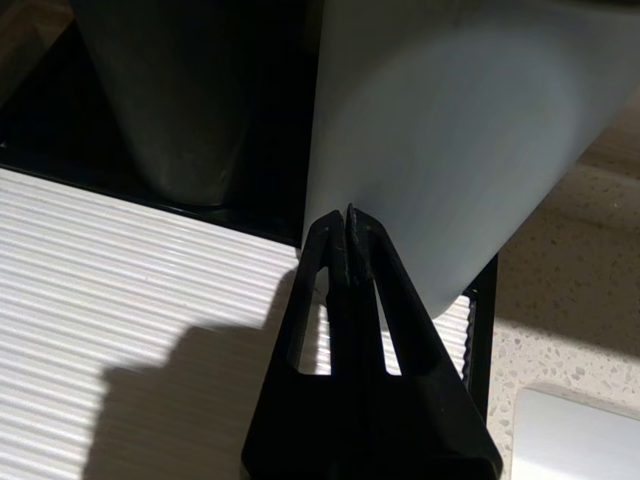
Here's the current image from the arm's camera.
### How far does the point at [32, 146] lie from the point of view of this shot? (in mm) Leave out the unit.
189

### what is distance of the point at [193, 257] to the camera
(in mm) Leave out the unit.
172

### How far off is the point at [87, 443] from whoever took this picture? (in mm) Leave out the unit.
138

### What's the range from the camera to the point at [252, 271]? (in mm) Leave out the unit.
172

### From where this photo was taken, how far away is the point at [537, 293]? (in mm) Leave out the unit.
257

